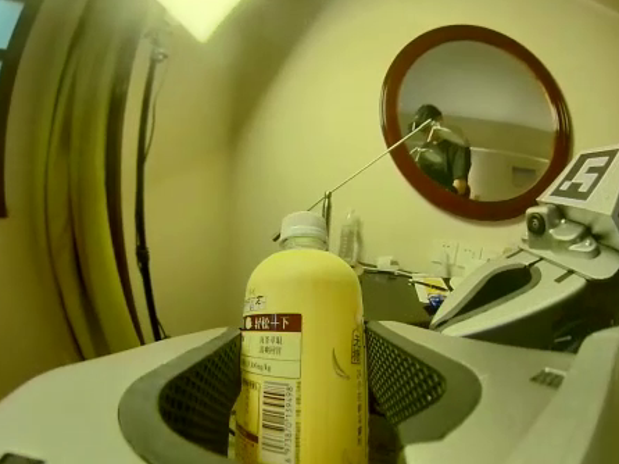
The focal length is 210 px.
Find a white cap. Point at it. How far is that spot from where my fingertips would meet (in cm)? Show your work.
Where the fingertips would meet: pixel (317, 317), depth ≈ 11.0 cm
White cap: pixel (301, 224), depth ≈ 10.8 cm
Forward = object depth - fingertip depth = 10.8 - 11.0 = -0.2 cm
Right of the fingertips ≈ -0.8 cm
Down from the fingertips ≈ -5.1 cm
Straight-line distance = sqrt(forward^2 + right^2 + down^2) = sqrt((-0.2)^2 + (-0.8)^2 + (-5.1)^2) = 5.2 cm
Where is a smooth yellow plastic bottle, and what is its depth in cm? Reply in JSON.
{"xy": [301, 406], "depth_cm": 6.5}
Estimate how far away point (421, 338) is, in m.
0.066
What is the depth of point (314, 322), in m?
0.076
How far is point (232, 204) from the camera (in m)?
1.109
